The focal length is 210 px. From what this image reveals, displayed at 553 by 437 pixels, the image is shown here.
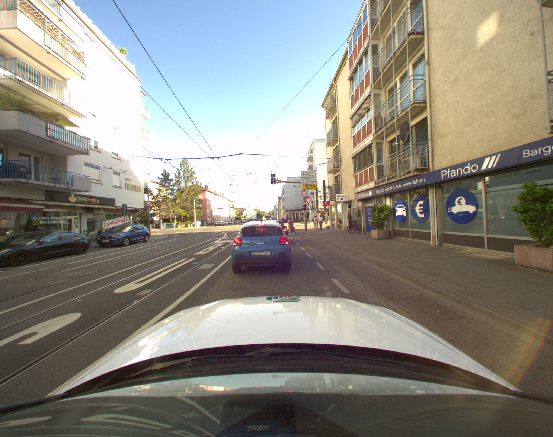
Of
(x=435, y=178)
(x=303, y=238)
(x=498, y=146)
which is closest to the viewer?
(x=498, y=146)

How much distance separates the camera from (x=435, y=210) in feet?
26.8

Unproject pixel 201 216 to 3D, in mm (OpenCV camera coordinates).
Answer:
(-26622, -301, 69657)

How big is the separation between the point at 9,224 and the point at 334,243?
19136 millimetres

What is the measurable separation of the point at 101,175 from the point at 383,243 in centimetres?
2290

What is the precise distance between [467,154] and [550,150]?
248cm

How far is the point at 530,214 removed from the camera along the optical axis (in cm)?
448

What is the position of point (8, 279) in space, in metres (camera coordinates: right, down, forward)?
(-8.40, 1.89, 6.40)

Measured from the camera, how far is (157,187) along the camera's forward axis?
6796cm

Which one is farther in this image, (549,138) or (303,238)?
(303,238)

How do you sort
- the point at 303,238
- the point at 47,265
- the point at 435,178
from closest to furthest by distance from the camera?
the point at 435,178 → the point at 47,265 → the point at 303,238

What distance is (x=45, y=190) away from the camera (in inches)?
540

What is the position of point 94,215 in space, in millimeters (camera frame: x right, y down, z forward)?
(-17678, -167, 19637)

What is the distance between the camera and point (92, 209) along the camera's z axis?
18.1 m

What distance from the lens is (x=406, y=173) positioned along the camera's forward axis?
8980mm

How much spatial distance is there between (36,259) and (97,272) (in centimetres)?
644

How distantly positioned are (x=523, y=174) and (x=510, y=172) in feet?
2.98

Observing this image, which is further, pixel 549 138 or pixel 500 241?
pixel 500 241

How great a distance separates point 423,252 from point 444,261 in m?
1.27

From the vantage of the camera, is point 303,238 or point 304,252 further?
point 303,238

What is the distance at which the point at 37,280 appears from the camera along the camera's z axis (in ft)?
19.4

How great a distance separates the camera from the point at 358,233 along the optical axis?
15.1 m

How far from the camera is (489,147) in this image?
615 cm
